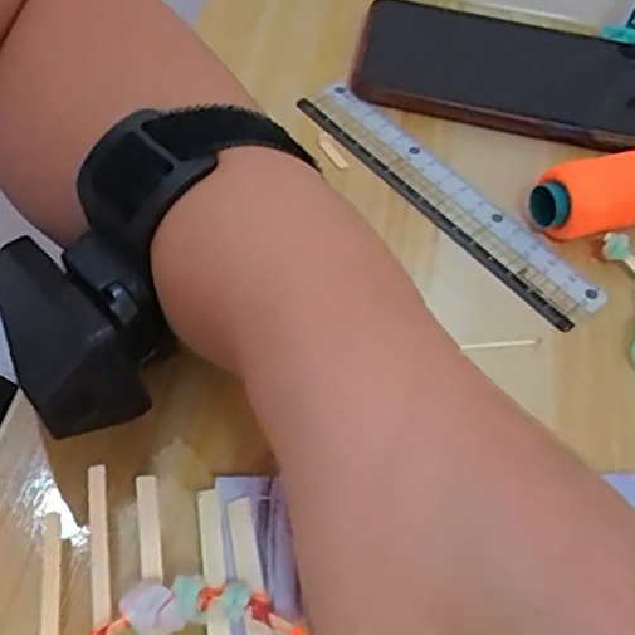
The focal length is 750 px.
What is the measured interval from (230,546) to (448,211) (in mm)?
172

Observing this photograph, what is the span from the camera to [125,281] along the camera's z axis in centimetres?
21.8

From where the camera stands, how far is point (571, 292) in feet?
0.982

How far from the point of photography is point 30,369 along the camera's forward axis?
21.1 centimetres

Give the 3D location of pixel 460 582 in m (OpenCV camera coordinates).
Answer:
(0.027, 0.050, 0.141)

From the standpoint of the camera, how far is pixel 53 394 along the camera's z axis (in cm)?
20.8

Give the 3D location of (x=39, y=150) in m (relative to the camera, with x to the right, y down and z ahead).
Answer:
(-0.090, -0.054, 0.238)

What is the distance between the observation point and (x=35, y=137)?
0.239 m

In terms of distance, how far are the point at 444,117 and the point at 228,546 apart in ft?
0.754

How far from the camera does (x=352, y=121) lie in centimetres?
33.8

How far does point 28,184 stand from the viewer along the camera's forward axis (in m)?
0.251

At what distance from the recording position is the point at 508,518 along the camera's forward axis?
14.3 cm

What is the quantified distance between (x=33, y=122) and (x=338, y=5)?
21.0cm

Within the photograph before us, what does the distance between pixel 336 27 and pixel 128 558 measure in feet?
0.929

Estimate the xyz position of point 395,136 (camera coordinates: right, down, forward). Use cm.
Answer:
(3.5, -8.2, 34.2)

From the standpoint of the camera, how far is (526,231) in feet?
1.037
